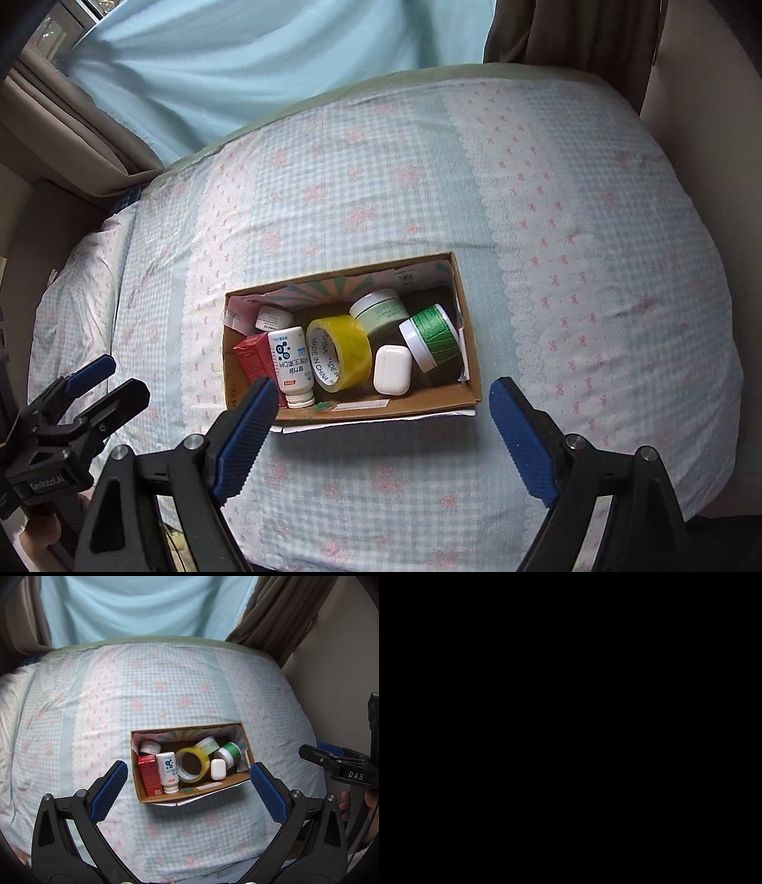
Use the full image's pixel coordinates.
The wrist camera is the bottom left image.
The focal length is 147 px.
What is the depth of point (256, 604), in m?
0.54
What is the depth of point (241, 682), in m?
0.63
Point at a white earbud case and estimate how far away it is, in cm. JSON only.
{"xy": [217, 769], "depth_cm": 38.2}
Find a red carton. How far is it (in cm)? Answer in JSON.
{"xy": [150, 775], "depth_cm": 32.9}
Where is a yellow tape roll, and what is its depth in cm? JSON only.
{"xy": [191, 764], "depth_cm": 42.8}
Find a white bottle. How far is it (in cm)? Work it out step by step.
Pixel: (168, 769)
Endpoints: (158, 774), (178, 771)
Size in pixels = √((178 - 158)² + (774 - 771)²) = 20 px
Actual size ≈ 4.8 cm
Depth = focal length × actual size / size in pixels = 147 × 4.8 / 20 = 35.3 cm
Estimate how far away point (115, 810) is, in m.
0.32
